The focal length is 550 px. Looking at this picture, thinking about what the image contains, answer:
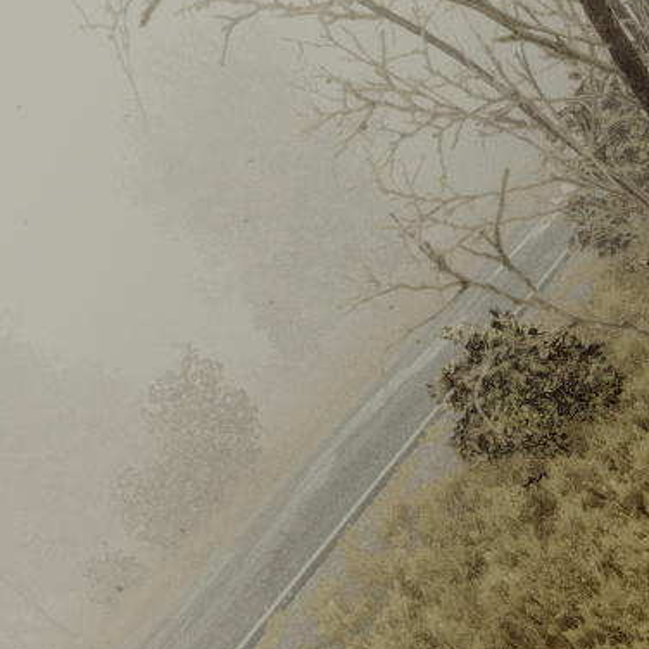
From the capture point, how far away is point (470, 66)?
21.3 feet

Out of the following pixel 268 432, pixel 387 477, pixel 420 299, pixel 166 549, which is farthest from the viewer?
pixel 268 432

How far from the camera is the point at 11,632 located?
829 inches

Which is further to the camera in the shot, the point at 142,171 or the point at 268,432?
the point at 142,171

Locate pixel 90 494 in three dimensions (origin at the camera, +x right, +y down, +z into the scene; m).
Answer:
(-12.85, 9.60, 30.86)

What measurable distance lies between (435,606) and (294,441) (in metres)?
14.8

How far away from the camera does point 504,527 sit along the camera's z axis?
19.4 ft

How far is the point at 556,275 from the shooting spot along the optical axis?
1296 centimetres

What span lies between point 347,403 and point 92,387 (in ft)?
72.5

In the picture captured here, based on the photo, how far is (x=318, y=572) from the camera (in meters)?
9.64

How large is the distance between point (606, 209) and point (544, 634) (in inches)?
188

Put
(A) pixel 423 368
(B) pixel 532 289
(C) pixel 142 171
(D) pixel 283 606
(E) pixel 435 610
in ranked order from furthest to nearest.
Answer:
1. (C) pixel 142 171
2. (A) pixel 423 368
3. (D) pixel 283 606
4. (E) pixel 435 610
5. (B) pixel 532 289

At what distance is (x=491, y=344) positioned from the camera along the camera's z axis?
21.7ft

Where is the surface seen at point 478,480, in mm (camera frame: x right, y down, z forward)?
(2140, 2175, 7245)

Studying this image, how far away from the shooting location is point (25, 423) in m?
33.1

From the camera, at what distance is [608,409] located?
657 centimetres

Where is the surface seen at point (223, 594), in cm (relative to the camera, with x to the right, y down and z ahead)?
(-227, 614, 1202)

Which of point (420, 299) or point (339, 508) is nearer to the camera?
point (339, 508)

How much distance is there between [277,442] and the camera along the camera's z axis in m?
24.4

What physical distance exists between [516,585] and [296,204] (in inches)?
1019

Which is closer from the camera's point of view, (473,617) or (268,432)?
(473,617)

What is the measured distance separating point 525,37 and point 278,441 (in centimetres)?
2087

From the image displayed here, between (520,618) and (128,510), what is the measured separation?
1938 cm
